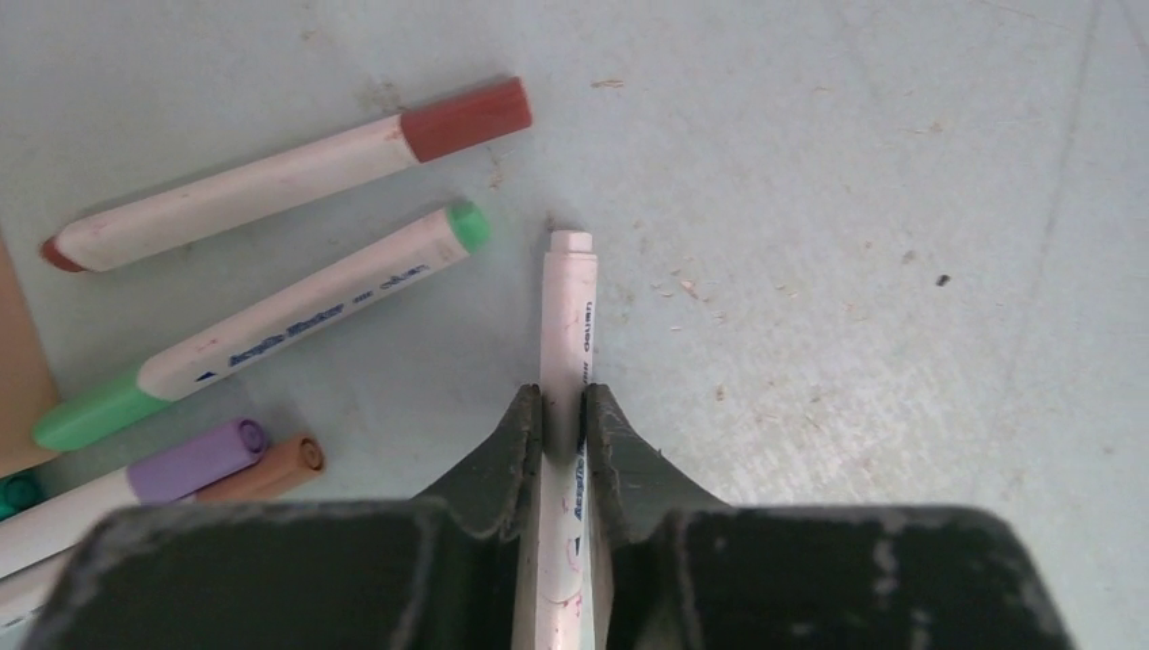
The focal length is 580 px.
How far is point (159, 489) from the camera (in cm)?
14.2
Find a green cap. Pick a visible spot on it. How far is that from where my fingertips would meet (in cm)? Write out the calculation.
Where the fingertips would meet: at (571, 396), depth ~ 14.9 cm
Green cap: at (465, 215), depth ~ 13.9 cm
Ahead = object depth - fingertip depth = 13.9 - 14.9 = -1.0 cm
Right of the fingertips ~ -2.5 cm
Down from the fingertips ~ -4.4 cm
Distance = sqrt(ahead**2 + right**2 + down**2) = sqrt((-1.0)**2 + (-2.5)**2 + (-4.4)**2) = 5.2 cm
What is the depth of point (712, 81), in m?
0.15
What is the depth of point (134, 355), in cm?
15.1
